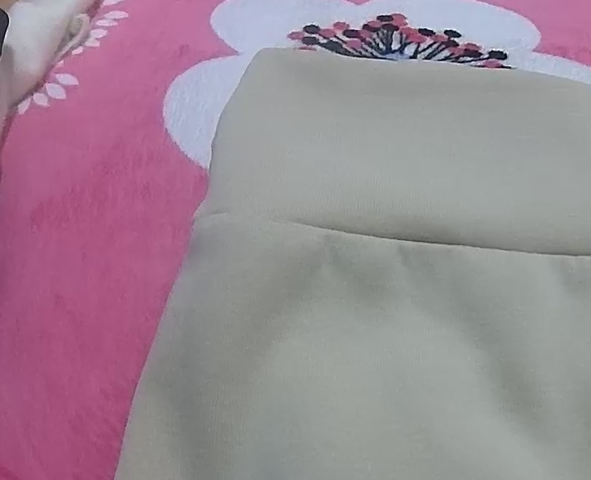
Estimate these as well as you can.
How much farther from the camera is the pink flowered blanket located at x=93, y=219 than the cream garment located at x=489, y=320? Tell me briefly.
78 mm more distance.
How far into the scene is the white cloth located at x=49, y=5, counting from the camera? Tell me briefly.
Close to 366 mm.
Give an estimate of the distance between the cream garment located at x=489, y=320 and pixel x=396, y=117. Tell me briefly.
Approximately 83 mm.
